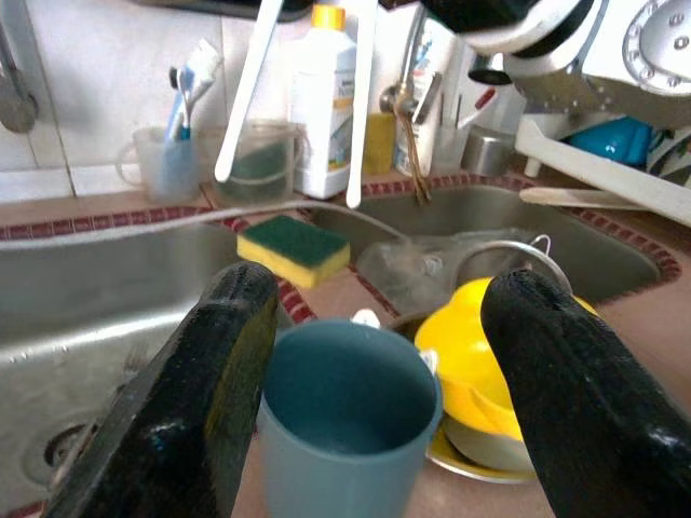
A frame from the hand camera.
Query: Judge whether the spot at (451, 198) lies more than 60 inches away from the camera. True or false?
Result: false
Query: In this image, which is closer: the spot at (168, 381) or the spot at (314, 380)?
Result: the spot at (168, 381)
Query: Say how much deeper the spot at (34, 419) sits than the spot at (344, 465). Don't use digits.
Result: eleven inches
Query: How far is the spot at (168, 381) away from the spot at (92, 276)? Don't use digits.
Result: twenty inches
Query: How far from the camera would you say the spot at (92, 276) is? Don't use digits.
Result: nineteen inches
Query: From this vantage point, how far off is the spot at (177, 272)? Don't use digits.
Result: twenty-one inches
